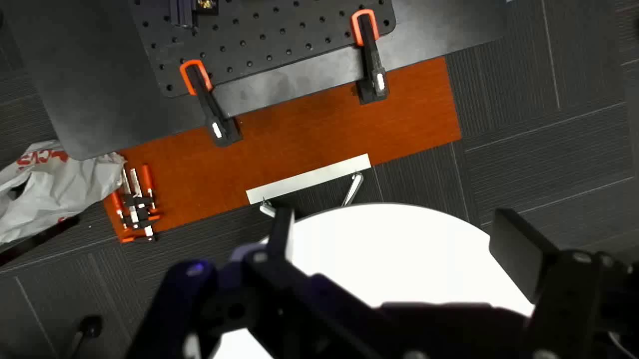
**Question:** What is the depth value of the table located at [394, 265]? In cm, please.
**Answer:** about 55.6 centimeters

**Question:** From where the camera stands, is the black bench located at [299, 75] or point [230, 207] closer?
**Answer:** the black bench located at [299, 75]

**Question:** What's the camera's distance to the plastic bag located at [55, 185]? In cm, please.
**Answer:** about 95.4 centimeters

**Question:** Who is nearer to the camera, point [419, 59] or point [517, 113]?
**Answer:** point [419, 59]

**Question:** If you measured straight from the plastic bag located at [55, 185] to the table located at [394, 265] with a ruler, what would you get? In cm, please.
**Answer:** about 90.5 centimeters

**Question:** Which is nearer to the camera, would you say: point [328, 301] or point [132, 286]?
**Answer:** point [328, 301]

